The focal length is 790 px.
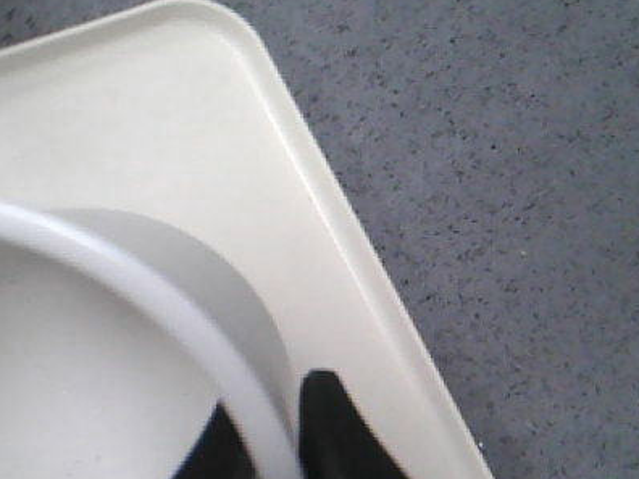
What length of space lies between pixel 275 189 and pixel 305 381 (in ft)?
0.766

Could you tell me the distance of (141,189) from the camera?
12.88 inches

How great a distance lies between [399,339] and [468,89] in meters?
0.130

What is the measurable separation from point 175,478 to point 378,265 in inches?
9.91

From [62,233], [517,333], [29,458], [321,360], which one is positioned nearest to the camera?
[62,233]

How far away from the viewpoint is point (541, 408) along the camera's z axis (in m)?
0.354

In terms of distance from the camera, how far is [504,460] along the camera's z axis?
343 millimetres

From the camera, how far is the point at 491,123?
1.262ft

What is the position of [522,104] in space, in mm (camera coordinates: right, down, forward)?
(98, -66, 392)

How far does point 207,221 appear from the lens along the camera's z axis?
331 mm

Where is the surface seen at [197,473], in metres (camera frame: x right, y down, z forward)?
(-0.013, 0.025, 0.086)

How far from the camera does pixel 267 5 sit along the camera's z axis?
1.207 ft

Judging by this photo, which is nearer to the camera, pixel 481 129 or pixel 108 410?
pixel 108 410

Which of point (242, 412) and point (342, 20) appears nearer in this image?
point (242, 412)

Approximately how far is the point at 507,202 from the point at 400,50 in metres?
0.088

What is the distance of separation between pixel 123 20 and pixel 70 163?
0.216 ft

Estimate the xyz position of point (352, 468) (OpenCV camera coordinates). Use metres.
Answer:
(0.004, 0.025, 0.087)

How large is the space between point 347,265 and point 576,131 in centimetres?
14.2

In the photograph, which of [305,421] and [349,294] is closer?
[305,421]

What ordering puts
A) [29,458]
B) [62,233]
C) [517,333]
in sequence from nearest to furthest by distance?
[62,233] < [29,458] < [517,333]

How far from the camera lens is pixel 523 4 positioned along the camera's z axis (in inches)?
16.07

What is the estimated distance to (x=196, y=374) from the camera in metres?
0.176

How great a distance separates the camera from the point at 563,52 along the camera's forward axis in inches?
16.02
